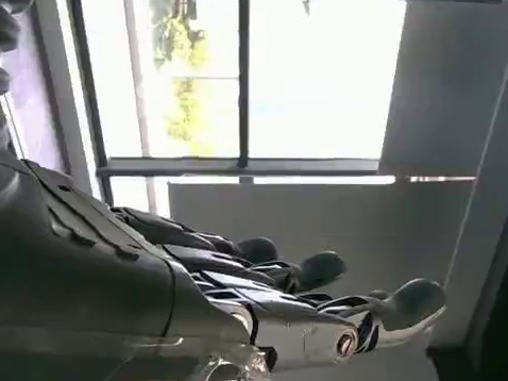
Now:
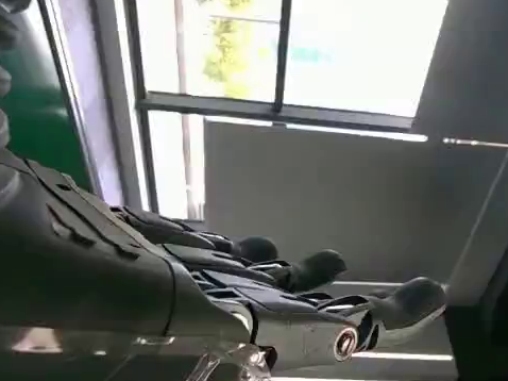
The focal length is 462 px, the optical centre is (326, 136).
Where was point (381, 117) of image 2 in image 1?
[347, 162]
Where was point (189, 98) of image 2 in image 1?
[153, 160]
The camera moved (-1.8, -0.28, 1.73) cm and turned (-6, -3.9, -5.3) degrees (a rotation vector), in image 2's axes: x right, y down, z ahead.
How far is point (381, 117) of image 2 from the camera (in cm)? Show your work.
Same point in image 1: (347, 162)
Lens distortion: small
Corrected for the turn = (347, 162) rotated by (6, 3.9, 5.3) degrees = (378, 117)
Disparity in x = 378 - 381 = -3 px, too small to triangulate
Estimated depth ≈ 401.2 cm
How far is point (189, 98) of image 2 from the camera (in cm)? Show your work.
Same point in image 1: (153, 160)
Lens distortion: small
Corrected for the turn = (153, 160) rotated by (6, 3.9, 5.3) degrees = (189, 97)
Disparity in y = 97 - 98 = -1 px, too small to triangulate
Estimated depth ≈ 393.3 cm
